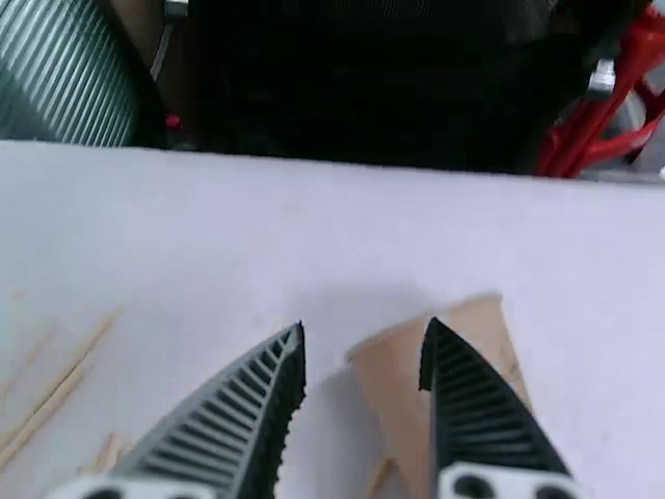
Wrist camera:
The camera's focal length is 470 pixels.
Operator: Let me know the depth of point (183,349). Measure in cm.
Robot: about 25.0cm
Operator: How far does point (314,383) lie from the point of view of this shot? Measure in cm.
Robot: about 24.1cm
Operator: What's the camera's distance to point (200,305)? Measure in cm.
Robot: about 26.2cm
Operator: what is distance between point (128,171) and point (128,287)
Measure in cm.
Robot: about 8.3cm
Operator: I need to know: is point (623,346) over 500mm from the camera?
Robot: nope
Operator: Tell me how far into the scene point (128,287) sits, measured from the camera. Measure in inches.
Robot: about 10.5in
